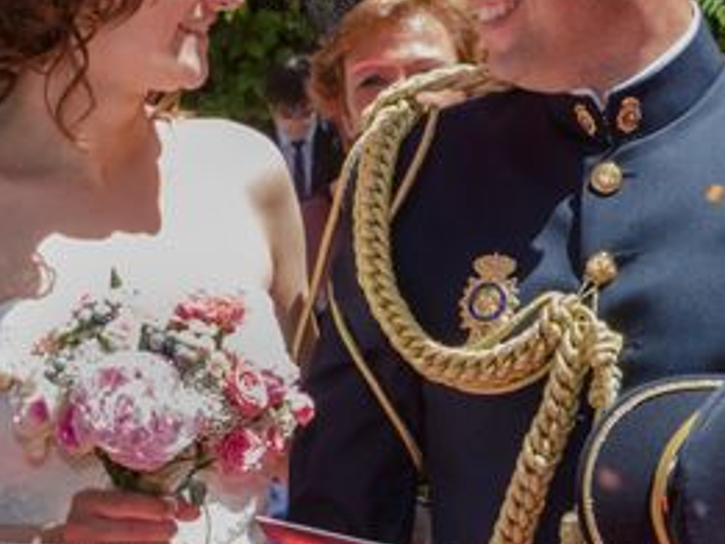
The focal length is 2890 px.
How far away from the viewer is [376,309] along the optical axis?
3439 millimetres

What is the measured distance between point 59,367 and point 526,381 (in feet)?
2.14

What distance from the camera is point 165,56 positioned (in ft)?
13.2

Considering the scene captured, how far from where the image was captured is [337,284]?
357 centimetres

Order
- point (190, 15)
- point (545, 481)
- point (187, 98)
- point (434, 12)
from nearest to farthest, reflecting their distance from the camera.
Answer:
point (545, 481) → point (190, 15) → point (434, 12) → point (187, 98)

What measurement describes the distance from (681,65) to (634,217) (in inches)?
8.2

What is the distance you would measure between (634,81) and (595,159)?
103 millimetres

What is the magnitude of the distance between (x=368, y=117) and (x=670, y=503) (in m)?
0.75

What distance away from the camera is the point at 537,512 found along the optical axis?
3.30 m

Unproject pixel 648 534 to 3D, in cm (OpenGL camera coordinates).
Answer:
(31, -28, -317)

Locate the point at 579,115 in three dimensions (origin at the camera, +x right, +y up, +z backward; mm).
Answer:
(257, 187, -3462)

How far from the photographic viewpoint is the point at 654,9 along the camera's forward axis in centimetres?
346

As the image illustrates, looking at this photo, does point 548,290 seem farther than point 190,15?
No

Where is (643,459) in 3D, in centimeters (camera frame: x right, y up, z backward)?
(30, -20, -318)

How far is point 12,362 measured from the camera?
3735 millimetres

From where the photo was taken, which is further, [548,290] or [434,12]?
[434,12]

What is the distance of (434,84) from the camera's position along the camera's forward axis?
12.0 feet

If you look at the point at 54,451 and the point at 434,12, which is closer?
the point at 54,451

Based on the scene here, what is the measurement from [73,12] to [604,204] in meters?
0.92

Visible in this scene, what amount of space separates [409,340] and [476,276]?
114 mm

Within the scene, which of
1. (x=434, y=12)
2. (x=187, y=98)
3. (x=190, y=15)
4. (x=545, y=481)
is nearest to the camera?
(x=545, y=481)

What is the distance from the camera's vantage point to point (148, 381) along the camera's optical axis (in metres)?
3.54

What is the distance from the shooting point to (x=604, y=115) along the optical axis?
11.3ft
